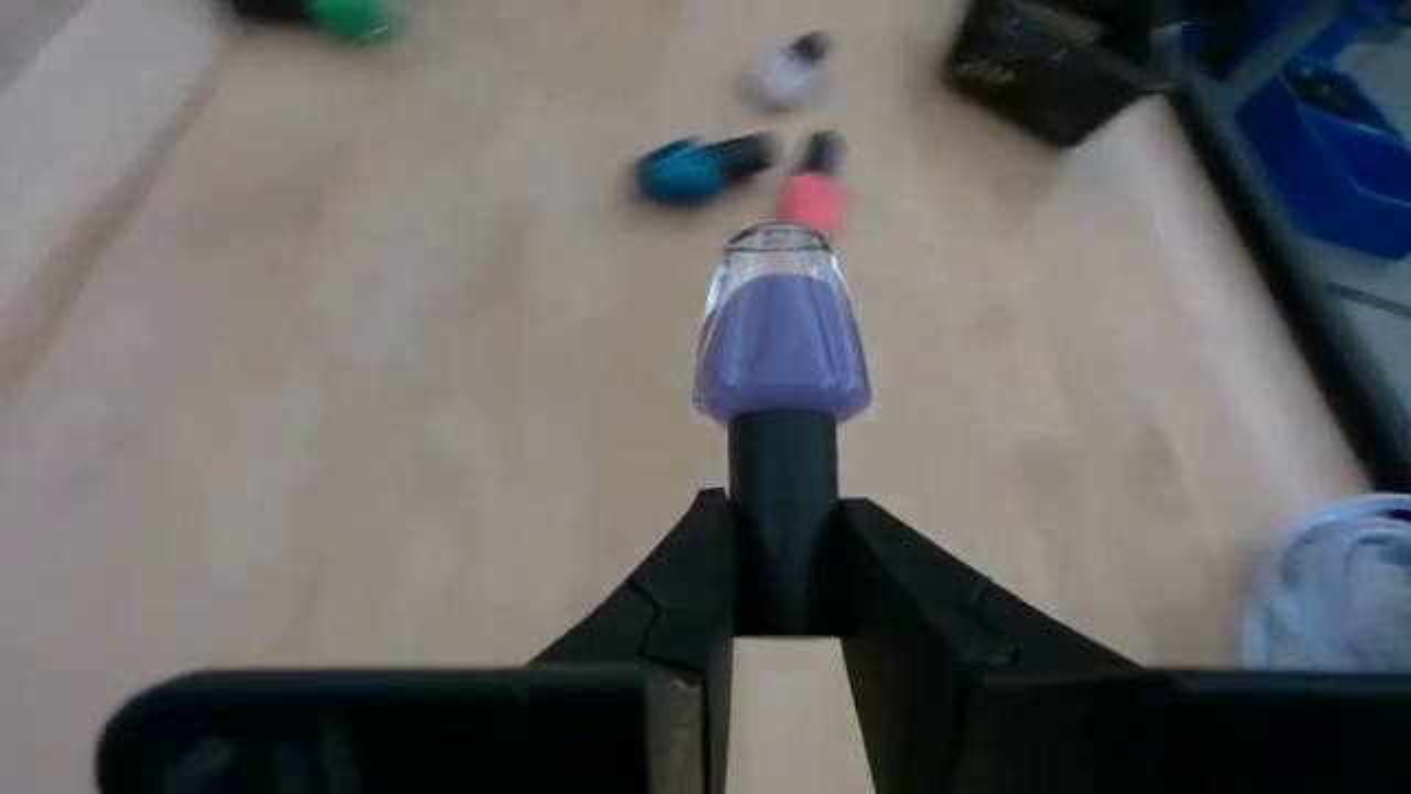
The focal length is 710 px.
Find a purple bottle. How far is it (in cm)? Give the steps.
Location: (781, 360)
Opposite edges: (705, 323), (855, 321)
Size in pixels = √((855 − 705)² + (323 − 321)²) = 150 px
True size ≈ 2.3 cm
Distance from the camera = focal length × true size ÷ size in pixels = 710 × 2.3 ÷ 150 = 10.9 cm
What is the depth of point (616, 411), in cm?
21.8
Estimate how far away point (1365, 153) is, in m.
2.363
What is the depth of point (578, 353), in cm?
22.5
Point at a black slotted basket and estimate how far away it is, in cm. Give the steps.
Location: (1054, 62)
Opposite edges: (944, 73), (1171, 73)
Size in pixels = 1171 − 944 = 227 px
True size ≈ 11.4 cm
Distance from the camera = focal length × true size ÷ size in pixels = 710 × 11.4 ÷ 227 = 35.7 cm
